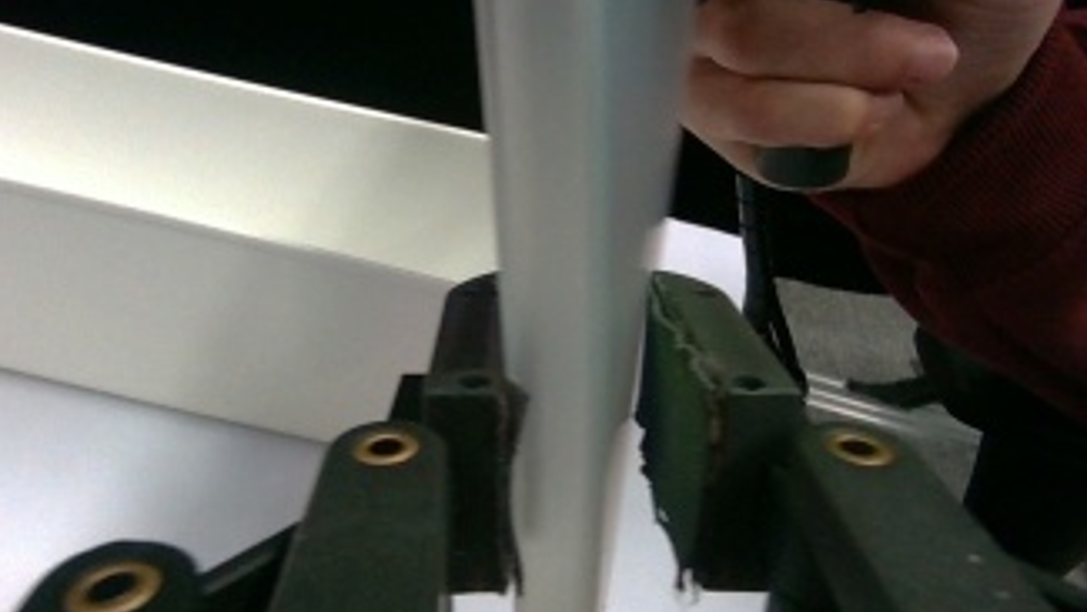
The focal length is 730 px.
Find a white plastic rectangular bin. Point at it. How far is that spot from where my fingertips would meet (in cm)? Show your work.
Where the fingertips would meet: at (573, 360), depth ~ 11.4 cm
White plastic rectangular bin: at (158, 235), depth ~ 21.5 cm
Forward = object depth - fingertip depth = 21.5 - 11.4 = 10.1 cm
Right of the fingertips ~ -11.4 cm
Down from the fingertips ~ -3.0 cm
Total distance = sqrt(forward**2 + right**2 + down**2) = sqrt(10.1**2 + (-11.4)**2 + (-3.0)**2) = 15.5 cm
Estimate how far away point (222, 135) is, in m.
0.29
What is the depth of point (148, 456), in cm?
25.8
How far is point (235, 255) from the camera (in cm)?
21.6
